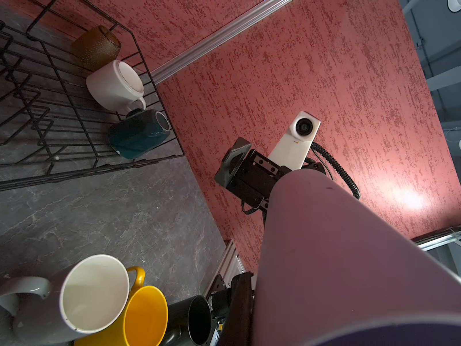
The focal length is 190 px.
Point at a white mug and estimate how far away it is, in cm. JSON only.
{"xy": [113, 85], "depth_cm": 42.8}
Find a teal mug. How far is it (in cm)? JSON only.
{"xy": [138, 133], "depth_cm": 43.2}
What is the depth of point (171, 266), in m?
0.50
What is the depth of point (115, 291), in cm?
26.8
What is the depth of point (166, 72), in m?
0.79
